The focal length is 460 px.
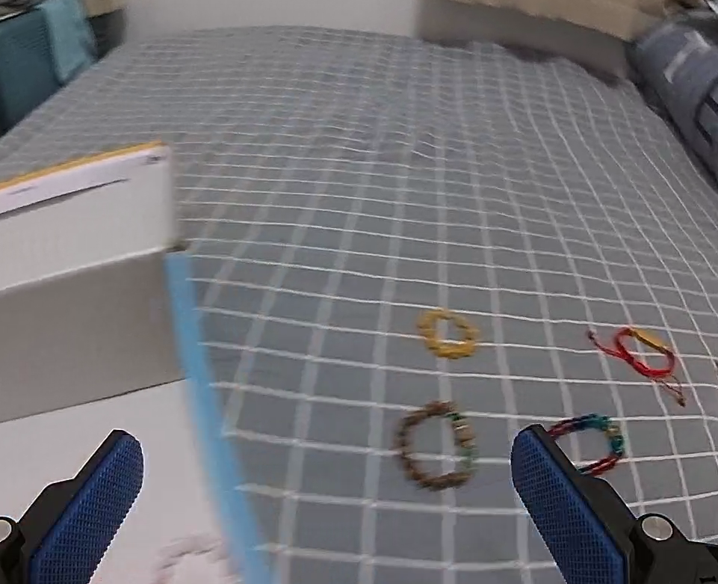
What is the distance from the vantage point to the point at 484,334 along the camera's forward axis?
385mm

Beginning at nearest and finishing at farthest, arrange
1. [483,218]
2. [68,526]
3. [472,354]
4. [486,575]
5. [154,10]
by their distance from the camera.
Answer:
[68,526] < [486,575] < [472,354] < [483,218] < [154,10]

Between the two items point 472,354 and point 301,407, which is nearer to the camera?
point 301,407

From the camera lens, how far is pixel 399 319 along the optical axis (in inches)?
15.47

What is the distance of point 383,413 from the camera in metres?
0.317

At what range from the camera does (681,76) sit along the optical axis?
30.29 inches

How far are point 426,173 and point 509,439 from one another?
41.7 cm

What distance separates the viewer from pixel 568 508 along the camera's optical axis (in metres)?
0.078

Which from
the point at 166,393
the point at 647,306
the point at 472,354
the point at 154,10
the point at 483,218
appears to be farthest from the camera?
the point at 154,10

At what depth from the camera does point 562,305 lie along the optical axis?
422 millimetres

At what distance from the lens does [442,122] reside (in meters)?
0.777

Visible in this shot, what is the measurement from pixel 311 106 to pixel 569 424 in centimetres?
70.1

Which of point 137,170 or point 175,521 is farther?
point 137,170

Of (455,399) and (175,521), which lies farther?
(455,399)

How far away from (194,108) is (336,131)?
0.294m

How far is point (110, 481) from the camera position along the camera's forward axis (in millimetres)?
83

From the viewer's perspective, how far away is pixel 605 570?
2.40 inches

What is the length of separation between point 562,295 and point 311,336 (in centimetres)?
25.5

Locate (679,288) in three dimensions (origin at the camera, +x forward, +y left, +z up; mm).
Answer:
(462, -393, 9)

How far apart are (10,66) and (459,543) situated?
117.2cm

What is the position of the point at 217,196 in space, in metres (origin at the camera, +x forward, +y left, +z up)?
(0.542, 0.173, 0.120)

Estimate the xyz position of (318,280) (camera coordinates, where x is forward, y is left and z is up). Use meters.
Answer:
(0.426, 0.037, 0.011)

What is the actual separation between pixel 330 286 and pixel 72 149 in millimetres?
588
